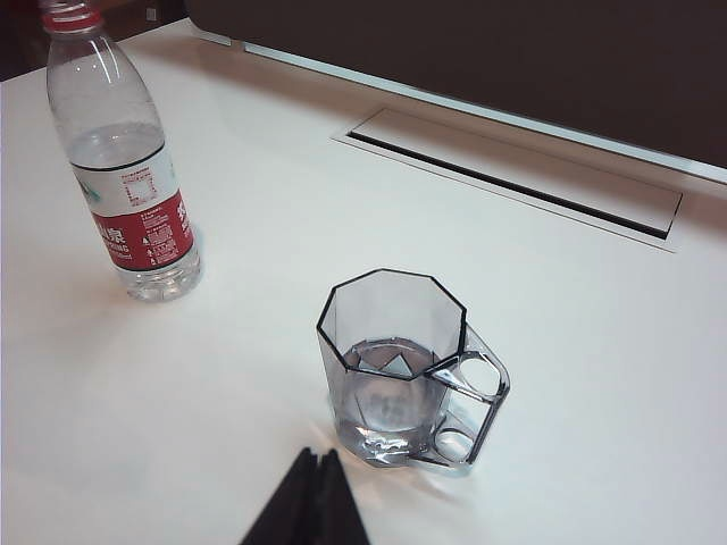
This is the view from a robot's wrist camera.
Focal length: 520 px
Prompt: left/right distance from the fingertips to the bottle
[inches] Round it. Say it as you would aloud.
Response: left: six inches

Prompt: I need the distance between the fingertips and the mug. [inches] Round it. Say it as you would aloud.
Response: nine inches

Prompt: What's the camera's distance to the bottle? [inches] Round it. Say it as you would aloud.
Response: thirteen inches

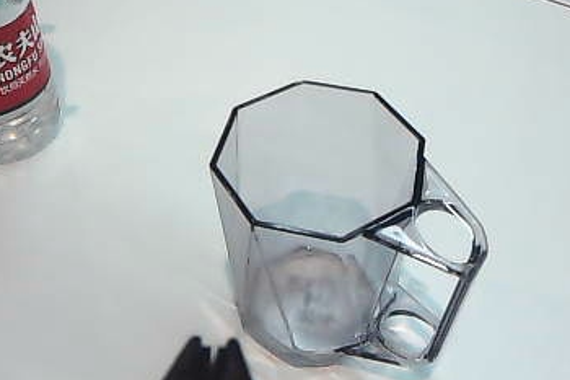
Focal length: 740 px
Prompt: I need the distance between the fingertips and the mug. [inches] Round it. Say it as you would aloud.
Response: ten inches

